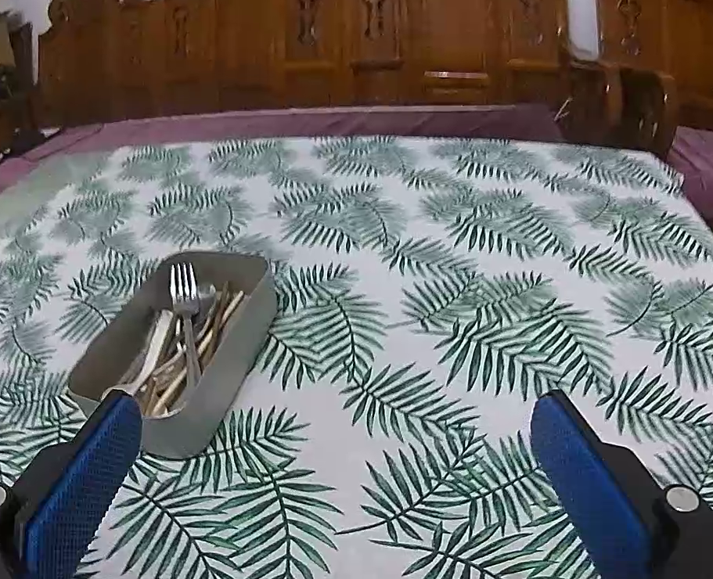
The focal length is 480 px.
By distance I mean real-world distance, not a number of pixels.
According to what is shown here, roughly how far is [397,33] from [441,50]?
0.470 ft

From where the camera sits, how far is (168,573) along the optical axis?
0.857 feet

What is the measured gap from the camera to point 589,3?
117.8 cm

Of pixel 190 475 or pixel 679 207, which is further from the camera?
pixel 679 207

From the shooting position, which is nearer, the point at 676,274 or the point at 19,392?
the point at 19,392

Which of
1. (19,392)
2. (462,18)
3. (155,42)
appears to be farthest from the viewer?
(155,42)

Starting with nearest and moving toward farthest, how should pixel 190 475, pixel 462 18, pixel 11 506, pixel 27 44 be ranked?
pixel 11 506 < pixel 190 475 < pixel 462 18 < pixel 27 44

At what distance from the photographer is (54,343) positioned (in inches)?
17.82

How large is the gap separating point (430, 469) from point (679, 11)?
5.053 ft

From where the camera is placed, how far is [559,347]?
16.02 inches

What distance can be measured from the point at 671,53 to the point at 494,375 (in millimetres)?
1376

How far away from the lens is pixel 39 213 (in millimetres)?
739

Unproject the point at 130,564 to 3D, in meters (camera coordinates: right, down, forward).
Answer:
(-0.151, 0.191, 0.264)

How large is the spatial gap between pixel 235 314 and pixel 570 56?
3.587 feet

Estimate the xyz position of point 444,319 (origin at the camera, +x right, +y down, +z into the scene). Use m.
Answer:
(0.083, 0.029, 0.450)

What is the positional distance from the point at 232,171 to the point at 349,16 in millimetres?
875

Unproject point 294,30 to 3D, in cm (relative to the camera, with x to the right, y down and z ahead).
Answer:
(-19.5, -83.3, 139.0)

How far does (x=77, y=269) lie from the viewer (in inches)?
22.57

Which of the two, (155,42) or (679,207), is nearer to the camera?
(679,207)

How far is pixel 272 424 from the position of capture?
364 millimetres

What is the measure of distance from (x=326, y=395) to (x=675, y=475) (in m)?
0.287

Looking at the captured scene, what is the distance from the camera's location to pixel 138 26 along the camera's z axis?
1.491m

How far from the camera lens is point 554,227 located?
56.7cm
